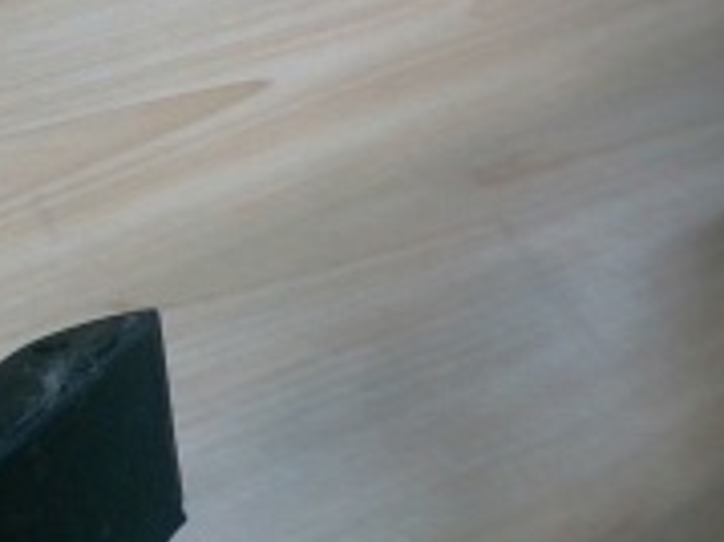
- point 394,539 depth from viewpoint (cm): 17.5
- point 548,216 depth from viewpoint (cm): 21.7
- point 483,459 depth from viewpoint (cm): 18.3
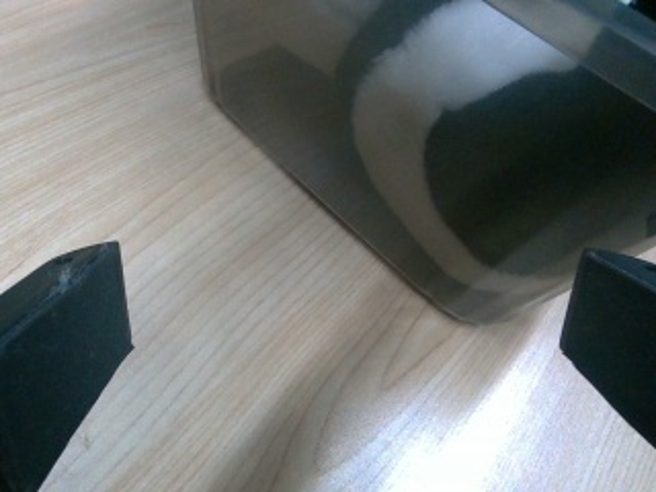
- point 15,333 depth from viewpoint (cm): 5.8
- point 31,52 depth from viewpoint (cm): 22.3
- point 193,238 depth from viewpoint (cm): 18.6
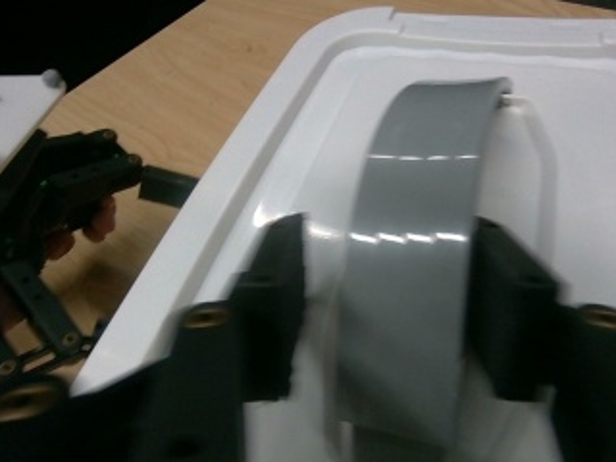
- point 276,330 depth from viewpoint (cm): 7.9
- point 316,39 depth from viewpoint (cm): 20.6
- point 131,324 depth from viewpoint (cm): 14.2
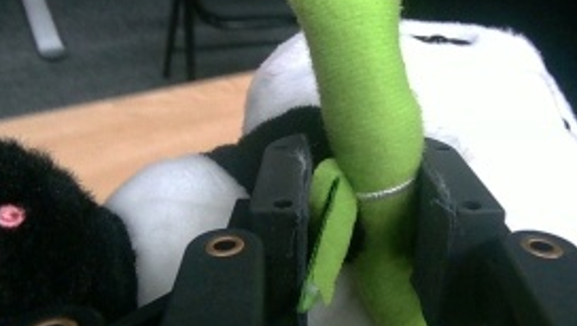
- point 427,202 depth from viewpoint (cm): 8.4
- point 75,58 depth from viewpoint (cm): 150.3
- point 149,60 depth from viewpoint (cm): 154.5
